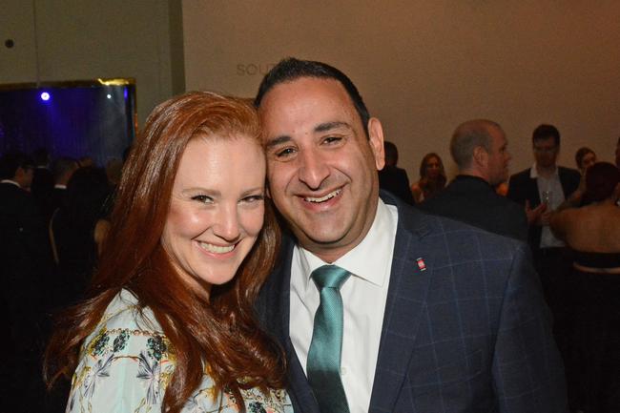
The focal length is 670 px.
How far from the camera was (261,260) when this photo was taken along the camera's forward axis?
6.63 feet

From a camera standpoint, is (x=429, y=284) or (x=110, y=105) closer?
(x=429, y=284)

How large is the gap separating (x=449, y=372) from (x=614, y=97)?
6.91 metres

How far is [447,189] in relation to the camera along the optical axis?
3.96 metres

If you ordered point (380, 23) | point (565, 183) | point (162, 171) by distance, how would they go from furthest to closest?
point (380, 23), point (565, 183), point (162, 171)

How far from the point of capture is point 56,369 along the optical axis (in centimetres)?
163

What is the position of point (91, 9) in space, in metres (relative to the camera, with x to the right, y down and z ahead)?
(-2.79, -2.52, 8.52)

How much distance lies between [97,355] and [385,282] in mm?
764

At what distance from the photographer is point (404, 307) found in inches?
66.0

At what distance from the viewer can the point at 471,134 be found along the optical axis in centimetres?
417

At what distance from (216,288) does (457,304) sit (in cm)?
74

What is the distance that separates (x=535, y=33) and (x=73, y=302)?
6.95 metres

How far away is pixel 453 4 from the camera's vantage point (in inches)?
296

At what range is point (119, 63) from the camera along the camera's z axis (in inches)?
340

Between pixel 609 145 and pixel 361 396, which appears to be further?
pixel 609 145

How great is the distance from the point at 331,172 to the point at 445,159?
6080 millimetres

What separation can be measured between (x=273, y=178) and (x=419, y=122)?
6101 millimetres

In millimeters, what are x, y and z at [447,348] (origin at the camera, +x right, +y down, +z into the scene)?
(336, 347, 1630)

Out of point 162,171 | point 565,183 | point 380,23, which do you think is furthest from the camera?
point 380,23

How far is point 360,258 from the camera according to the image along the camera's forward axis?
1814 millimetres

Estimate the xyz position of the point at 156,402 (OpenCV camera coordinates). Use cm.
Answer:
(-32, 41, 139)

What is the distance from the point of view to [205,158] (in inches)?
60.8

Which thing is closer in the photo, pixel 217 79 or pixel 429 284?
pixel 429 284
